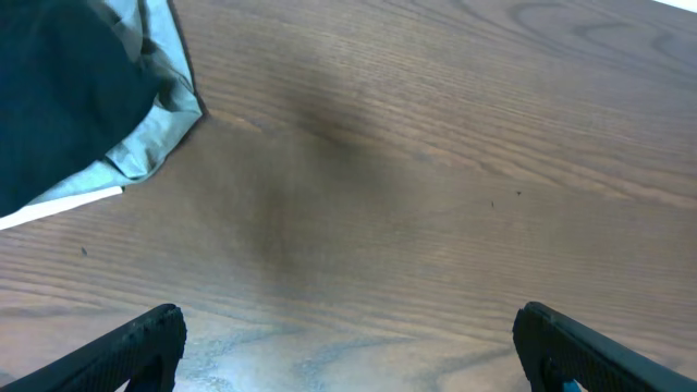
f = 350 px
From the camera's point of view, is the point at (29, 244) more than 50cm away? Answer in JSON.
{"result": false}

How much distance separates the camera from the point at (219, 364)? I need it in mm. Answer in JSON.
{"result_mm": 291}

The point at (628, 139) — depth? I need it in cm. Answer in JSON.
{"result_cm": 45.5}

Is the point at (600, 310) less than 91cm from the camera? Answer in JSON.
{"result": true}

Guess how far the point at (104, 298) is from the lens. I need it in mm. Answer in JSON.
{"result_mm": 287}

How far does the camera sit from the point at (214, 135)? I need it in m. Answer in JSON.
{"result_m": 0.346}

